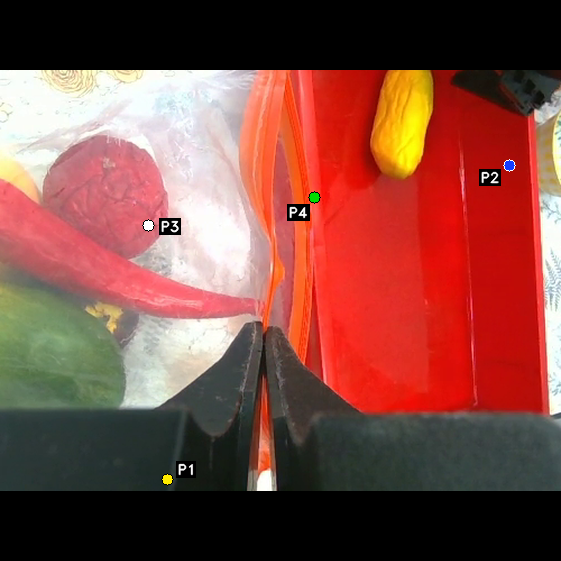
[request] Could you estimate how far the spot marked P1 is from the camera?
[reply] That's 3.0 centimetres.
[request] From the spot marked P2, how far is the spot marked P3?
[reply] approx 39.6 centimetres
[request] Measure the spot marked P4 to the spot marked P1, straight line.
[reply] The distance is about 28.5 centimetres.
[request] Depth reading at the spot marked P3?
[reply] I'd say 23.5 centimetres.
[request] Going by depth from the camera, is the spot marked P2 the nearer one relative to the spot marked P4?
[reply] No
